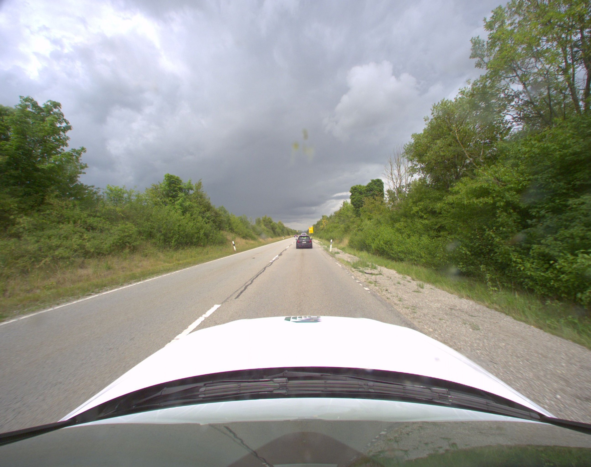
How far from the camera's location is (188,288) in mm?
6331

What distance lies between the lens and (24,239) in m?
9.52

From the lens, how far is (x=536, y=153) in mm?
5523

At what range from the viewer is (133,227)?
13.3 meters

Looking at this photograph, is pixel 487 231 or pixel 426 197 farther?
pixel 426 197

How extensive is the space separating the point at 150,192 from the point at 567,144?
83.4 feet

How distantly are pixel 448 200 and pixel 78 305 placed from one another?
1075 cm

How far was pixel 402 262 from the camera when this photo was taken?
11420 mm

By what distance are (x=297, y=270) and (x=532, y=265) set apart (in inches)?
276

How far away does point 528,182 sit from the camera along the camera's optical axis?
18.4ft

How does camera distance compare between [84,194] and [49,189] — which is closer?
[49,189]

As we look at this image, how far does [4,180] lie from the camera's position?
10.2 metres

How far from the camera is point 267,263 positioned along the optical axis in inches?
472

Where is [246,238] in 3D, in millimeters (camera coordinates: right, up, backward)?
(-9593, -1053, -40038)

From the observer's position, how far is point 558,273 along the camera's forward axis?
4635mm

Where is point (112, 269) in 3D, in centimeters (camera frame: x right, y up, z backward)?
(-882, -173, -1041)

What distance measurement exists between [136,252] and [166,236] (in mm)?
3306

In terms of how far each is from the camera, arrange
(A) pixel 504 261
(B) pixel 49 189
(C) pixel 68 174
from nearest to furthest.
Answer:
(A) pixel 504 261 → (B) pixel 49 189 → (C) pixel 68 174

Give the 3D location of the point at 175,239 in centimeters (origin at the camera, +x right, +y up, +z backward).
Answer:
(-954, -53, -1705)

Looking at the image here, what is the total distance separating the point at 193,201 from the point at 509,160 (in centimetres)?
2613

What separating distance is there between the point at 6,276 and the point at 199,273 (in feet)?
19.1

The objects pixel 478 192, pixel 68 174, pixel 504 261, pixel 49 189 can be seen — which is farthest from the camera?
pixel 68 174

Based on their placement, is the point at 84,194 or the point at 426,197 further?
the point at 84,194
